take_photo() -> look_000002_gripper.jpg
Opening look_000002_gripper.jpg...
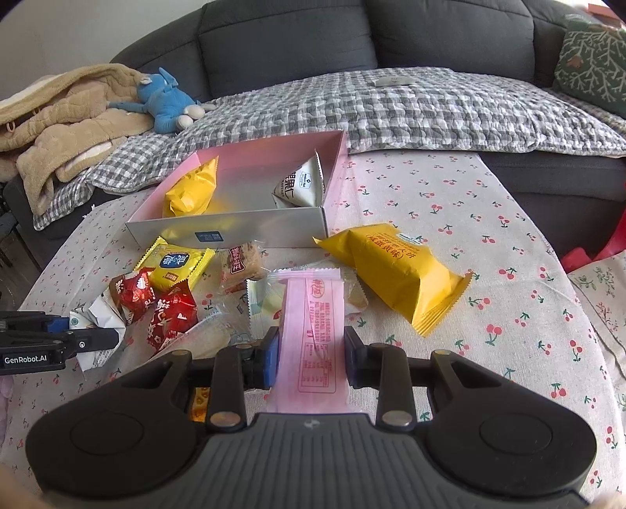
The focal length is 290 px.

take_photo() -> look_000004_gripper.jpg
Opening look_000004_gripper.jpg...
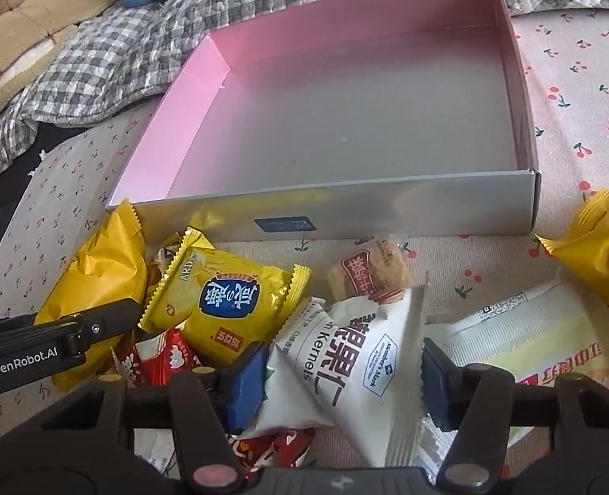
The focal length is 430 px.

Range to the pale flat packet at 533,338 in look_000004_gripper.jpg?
146 mm

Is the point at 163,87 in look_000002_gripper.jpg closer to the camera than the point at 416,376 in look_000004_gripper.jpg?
nope

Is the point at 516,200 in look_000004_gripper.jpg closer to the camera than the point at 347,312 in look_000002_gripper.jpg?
yep

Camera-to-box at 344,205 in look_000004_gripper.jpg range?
200 mm

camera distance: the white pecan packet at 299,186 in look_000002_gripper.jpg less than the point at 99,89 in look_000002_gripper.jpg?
yep

